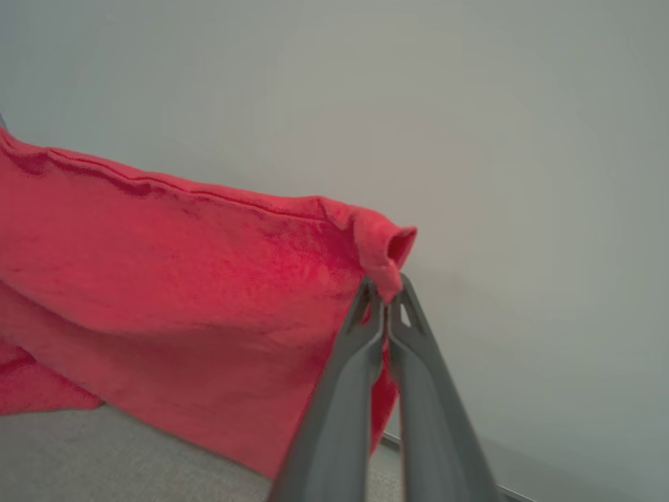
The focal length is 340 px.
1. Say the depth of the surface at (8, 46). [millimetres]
430 millimetres.
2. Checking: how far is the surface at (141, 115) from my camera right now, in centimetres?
39 centimetres.
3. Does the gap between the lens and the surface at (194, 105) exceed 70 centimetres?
Nope.
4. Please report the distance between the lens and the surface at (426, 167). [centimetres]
28 centimetres.
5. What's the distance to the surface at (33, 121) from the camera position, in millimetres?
493 millimetres.
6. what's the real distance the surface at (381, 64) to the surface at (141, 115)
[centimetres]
28 centimetres.
